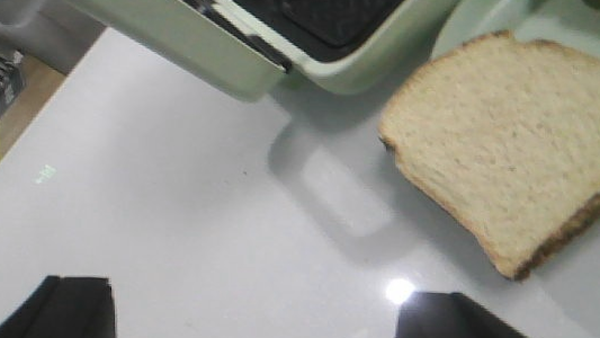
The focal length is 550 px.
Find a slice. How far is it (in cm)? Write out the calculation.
Position in the image: (501, 127)
Edge pixels: (443, 206), (594, 57)
Size in pixels = sqrt((594 - 443)**2 + (206 - 57)**2) = 212 px
True size ~ 10.6 cm
Depth = focal length * true size / size in pixels = 550 * 10.6 / 212 = 27.5 cm
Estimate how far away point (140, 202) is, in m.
0.53
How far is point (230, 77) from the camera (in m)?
0.31
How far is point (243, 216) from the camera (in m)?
0.43
